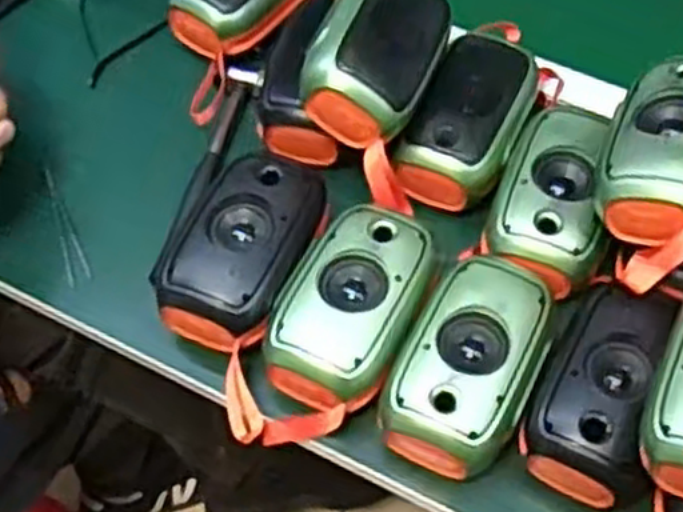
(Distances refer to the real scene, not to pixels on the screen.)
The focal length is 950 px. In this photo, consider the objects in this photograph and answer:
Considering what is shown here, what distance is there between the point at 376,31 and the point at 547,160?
17.3cm

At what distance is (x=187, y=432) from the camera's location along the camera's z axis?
1.11m

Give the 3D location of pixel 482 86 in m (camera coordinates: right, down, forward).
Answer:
(0.121, -0.146, 0.816)

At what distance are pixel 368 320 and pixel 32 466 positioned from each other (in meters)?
0.52

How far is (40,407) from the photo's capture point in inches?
39.12

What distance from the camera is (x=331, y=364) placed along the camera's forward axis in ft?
2.26

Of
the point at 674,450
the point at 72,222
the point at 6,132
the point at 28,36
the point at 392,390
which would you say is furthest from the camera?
the point at 28,36

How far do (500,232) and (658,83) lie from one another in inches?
6.56

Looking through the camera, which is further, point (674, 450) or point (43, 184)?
point (43, 184)

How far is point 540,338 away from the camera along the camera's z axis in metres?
0.69

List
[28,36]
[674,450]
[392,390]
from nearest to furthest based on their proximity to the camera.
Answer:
[674,450] → [392,390] → [28,36]

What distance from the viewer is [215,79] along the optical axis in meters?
0.87

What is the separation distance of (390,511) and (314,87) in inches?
34.59

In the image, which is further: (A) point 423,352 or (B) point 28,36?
(B) point 28,36

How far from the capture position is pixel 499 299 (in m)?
0.70

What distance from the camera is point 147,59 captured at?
3.047 feet

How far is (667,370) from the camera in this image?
0.61m

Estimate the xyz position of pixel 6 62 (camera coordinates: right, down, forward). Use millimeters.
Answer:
(-305, -177, 878)

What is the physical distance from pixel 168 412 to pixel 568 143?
0.55 meters

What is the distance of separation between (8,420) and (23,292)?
0.24 metres

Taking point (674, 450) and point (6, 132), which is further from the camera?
point (6, 132)

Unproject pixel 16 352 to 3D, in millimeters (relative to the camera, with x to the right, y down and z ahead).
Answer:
(-314, 94, 929)

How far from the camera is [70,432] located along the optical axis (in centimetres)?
106.0
